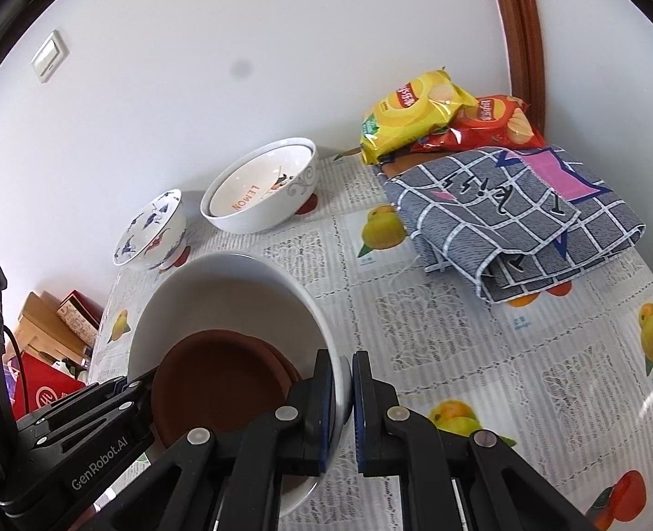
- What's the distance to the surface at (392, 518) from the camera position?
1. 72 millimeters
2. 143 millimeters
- 2
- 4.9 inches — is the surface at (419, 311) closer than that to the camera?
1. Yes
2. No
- 2
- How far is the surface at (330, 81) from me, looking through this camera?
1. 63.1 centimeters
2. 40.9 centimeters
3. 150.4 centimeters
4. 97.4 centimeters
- 2
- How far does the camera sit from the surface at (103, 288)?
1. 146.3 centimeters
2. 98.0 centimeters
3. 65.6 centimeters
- 3
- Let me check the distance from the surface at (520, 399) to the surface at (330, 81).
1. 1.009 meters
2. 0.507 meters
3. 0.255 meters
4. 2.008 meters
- 2
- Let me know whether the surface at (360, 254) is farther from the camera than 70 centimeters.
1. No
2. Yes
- 1
